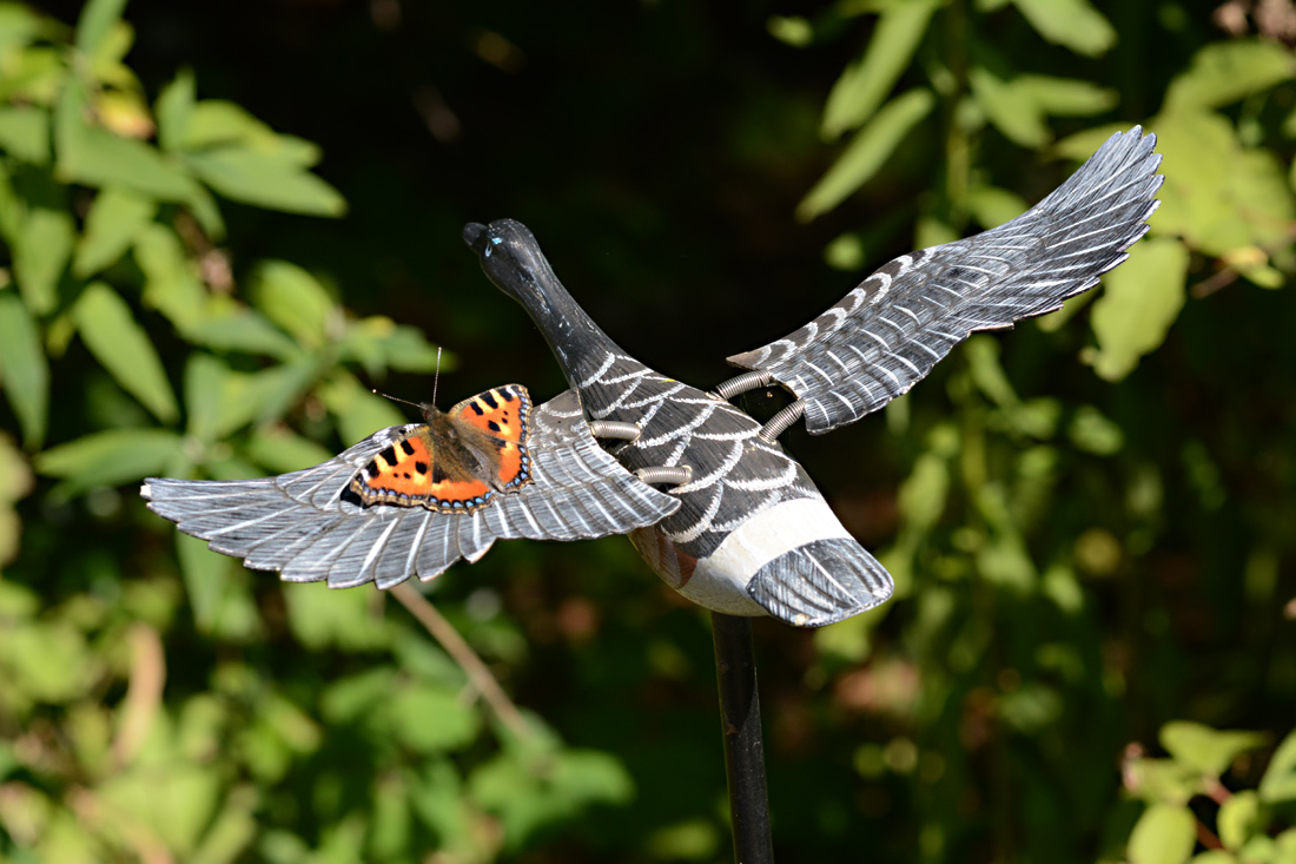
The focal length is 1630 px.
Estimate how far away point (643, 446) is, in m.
0.394
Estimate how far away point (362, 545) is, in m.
0.356
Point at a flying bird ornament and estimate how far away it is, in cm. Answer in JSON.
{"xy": [672, 430], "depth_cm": 39.3}
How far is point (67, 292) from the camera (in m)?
0.605
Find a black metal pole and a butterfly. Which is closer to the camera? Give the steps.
Black metal pole: pixel (742, 737), depth ≈ 40.9 cm
Butterfly: pixel (454, 456), depth ≈ 36.8 cm
Depths: 36.8 < 40.9
Closer to the camera: butterfly
